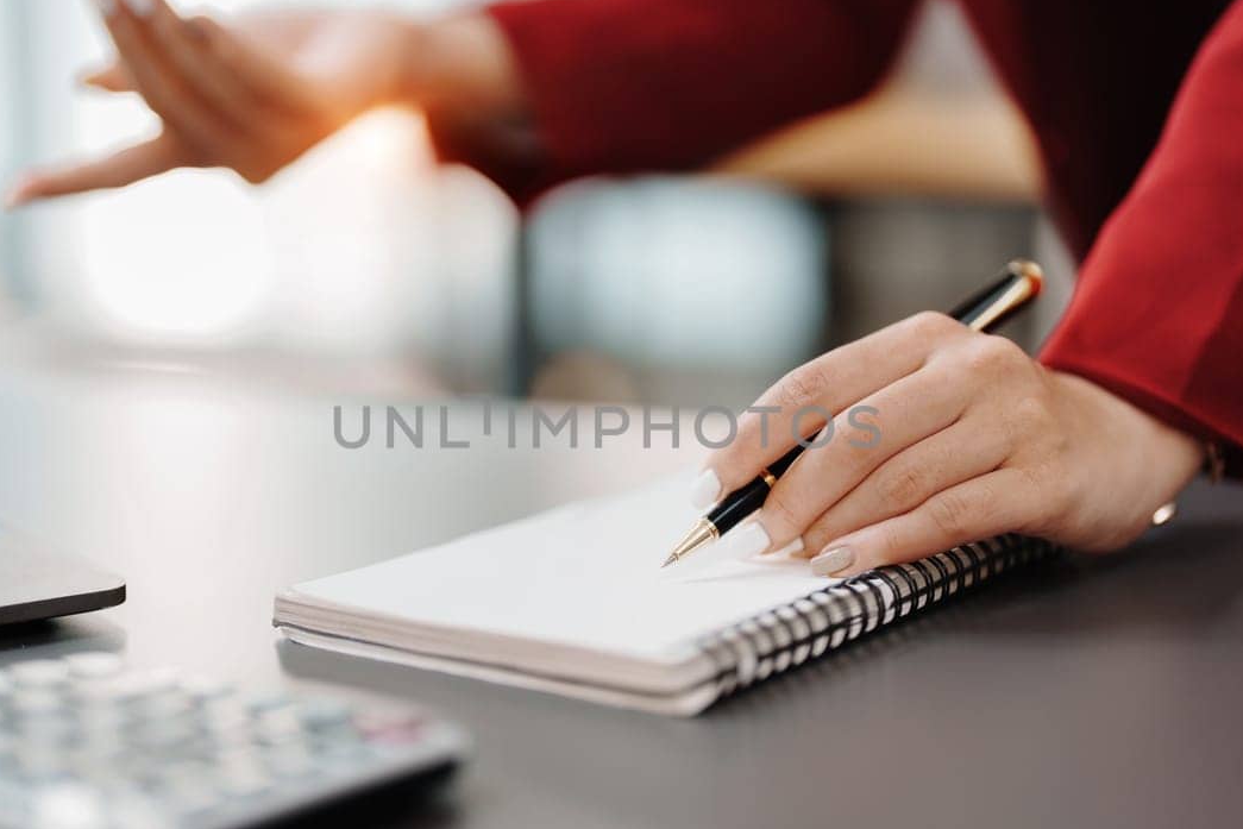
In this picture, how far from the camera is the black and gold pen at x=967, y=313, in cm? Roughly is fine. 75 cm
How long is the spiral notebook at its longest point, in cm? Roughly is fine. 19 cm
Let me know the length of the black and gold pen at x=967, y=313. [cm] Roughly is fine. 14 cm
